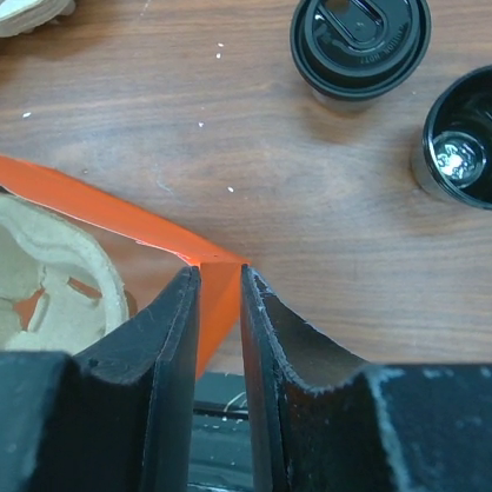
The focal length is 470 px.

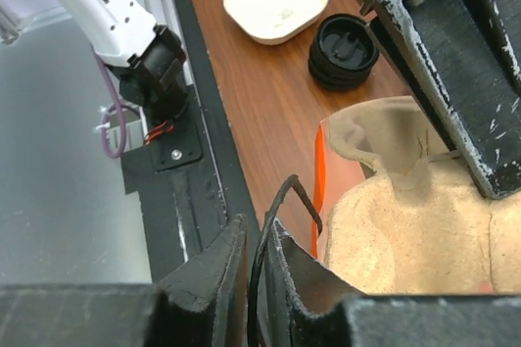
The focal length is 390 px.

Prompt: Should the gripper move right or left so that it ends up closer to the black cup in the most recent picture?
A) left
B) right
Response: B)

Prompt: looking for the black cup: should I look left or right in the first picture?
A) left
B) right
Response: B)

